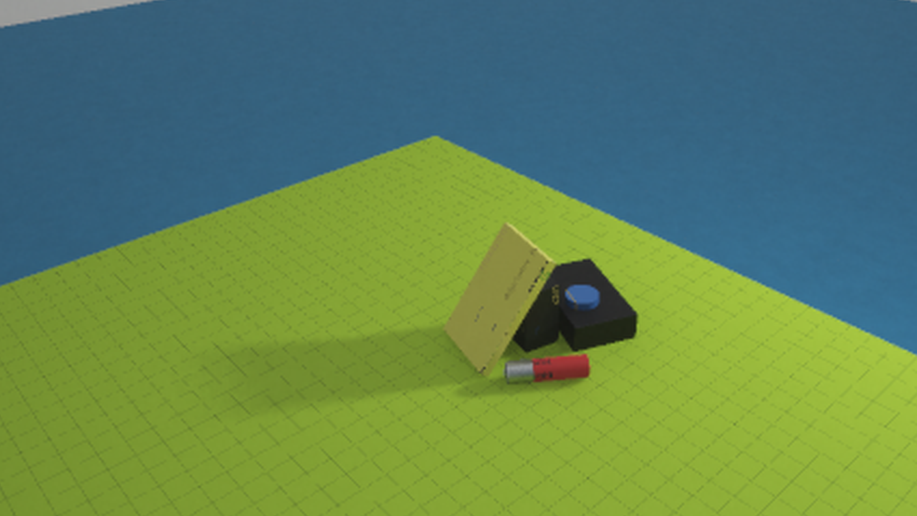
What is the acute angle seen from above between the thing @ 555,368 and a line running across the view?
roughly 4°
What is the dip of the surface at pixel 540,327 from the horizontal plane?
roughly 90°
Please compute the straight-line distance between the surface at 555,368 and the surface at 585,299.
roughly 77 millimetres
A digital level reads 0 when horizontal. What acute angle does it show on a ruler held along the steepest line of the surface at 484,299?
roughly 55°
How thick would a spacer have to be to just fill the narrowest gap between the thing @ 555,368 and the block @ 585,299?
roughly 20 millimetres
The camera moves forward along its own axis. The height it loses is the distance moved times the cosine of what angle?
roughly 59°
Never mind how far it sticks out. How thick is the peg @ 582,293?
roughly 29 millimetres
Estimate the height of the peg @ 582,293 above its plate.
roughly 7 millimetres
